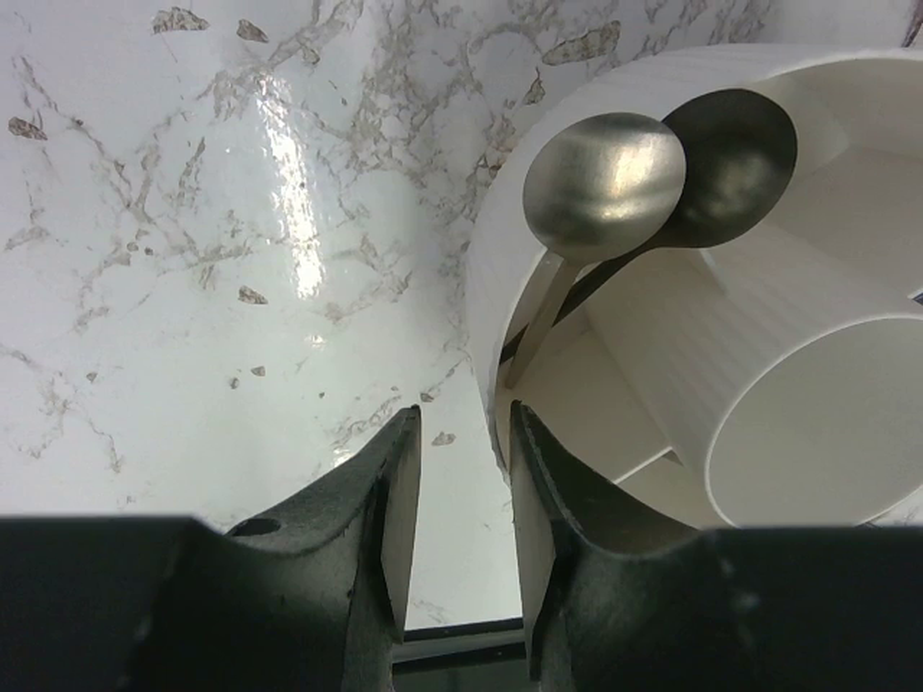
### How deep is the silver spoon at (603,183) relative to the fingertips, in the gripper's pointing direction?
0.8 centimetres

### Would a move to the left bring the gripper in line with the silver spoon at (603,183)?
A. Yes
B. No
B. No

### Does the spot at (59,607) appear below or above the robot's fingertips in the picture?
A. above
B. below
B. below

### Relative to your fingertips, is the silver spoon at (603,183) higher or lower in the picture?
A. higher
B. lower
A. higher

